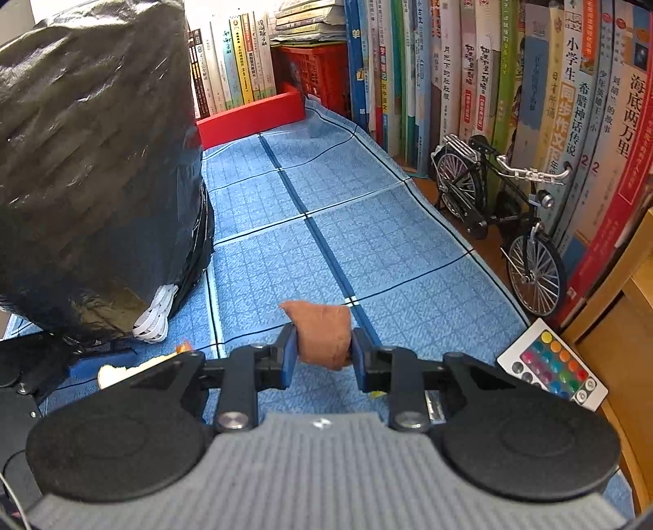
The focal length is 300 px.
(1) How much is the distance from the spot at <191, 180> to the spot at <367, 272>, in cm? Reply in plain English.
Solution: In the real scene, the spot at <191, 180> and the spot at <367, 272> are separated by 15.3 cm, point to point.
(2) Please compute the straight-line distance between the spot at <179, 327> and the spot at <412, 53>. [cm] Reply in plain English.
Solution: The spot at <179, 327> and the spot at <412, 53> sit about 33.6 cm from each other.
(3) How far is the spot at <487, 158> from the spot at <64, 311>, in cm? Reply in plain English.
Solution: The actual distance between the spot at <487, 158> and the spot at <64, 311> is close to 30.4 cm.
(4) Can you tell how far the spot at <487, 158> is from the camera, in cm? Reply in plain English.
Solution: Measured from the camera, the spot at <487, 158> is 20.2 cm away.
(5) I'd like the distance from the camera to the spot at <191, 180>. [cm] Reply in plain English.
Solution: The spot at <191, 180> sits 20.3 cm from the camera.
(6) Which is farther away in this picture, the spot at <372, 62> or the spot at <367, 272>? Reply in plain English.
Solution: Of the spot at <372, 62> and the spot at <367, 272>, the one farther from the camera is the spot at <372, 62>.
